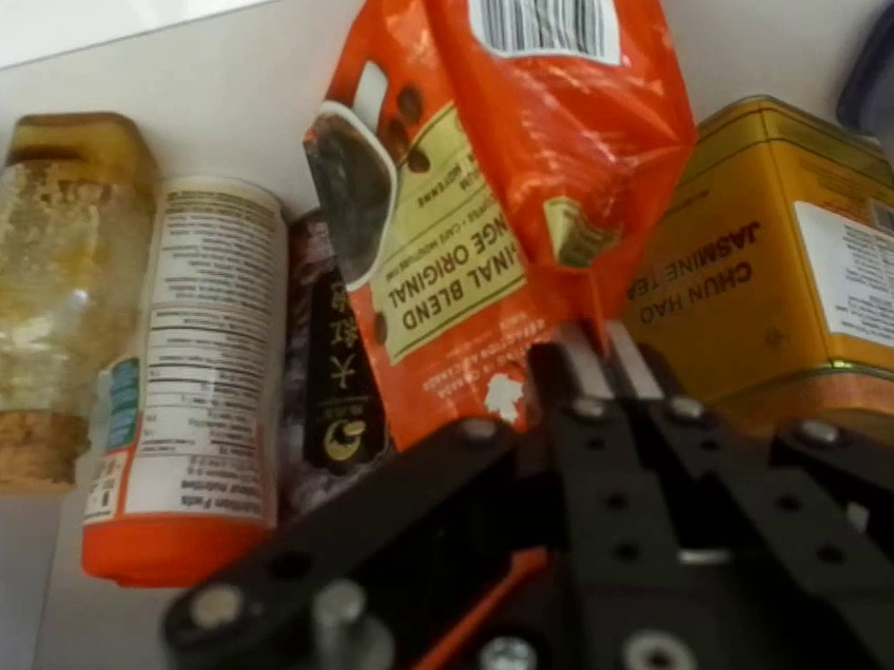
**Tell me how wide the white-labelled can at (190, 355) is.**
~5.7 cm

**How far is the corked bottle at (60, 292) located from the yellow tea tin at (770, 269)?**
~21.9 cm

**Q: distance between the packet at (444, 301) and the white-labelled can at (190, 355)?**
~11.3 cm

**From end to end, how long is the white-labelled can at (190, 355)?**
~14.1 cm

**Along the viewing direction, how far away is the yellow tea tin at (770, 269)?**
~24.5 cm

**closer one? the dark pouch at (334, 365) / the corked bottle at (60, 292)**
The corked bottle

